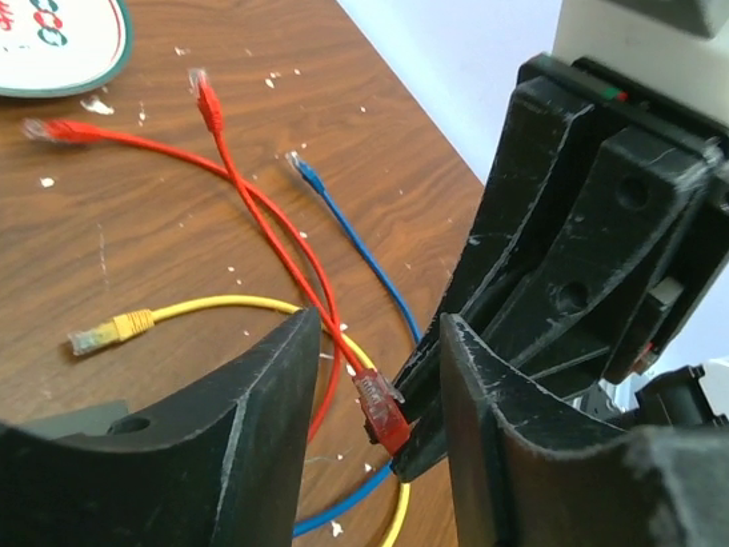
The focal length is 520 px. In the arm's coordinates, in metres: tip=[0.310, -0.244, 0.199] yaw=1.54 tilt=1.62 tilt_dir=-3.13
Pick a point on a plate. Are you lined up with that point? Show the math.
Plate: at (49, 19)
Going straight down, the gripper lands at: (139, 500)
Offset right in the image ≈ -0.168 m
Offset up in the image ≈ 0.273 m
Image right, in the arm's axes = (cos(yaw), sin(yaw)) = (cos(1.54), sin(1.54)) = (0.031, 1.000)
Image up, in the arm's axes = (-sin(yaw), cos(yaw)) = (-1.000, 0.031)
Move = offset right × image right + offset up × image up = -0.168 × (0.031, 1.000) + 0.273 × (-1.000, 0.031) = (-0.278, -0.160) m
Target = tip + move = (0.310, -0.244) + (-0.278, -0.160) = (0.032, -0.404) m
Length of the move = √((-0.278)² + (-0.160)²) = 0.321 m
Lined up (within 0.02 m)? 0.321 ≥ 0.02, so no
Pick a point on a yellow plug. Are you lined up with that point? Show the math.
Yellow plug: at (129, 324)
Going straight down, the gripper lands at: (139, 500)
Offset right in the image ≈ -0.037 m
Offset up in the image ≈ 0.078 m
Image right, in the arm's axes = (cos(yaw), sin(yaw)) = (cos(1.54), sin(1.54)) = (0.031, 1.000)
Image up, in the arm's axes = (-sin(yaw), cos(yaw)) = (-1.000, 0.031)
Move = offset right × image right + offset up × image up = -0.037 × (0.031, 1.000) + 0.078 × (-1.000, 0.031) = (-0.079, -0.035) m
Target = tip + move = (0.310, -0.244) + (-0.079, -0.035) = (0.231, -0.279) m
Length of the move = √((-0.079)² + (-0.035)²) = 0.086 m
Lined up (within 0.02 m)? 0.086 ≥ 0.02, so no
